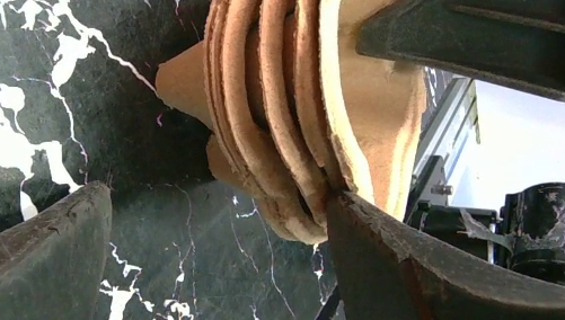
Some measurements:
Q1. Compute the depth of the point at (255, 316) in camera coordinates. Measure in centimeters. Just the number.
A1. 23.4

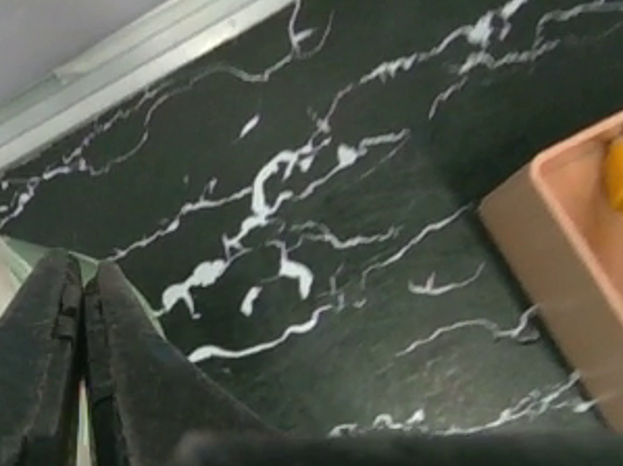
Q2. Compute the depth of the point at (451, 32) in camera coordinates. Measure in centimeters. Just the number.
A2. 36.8

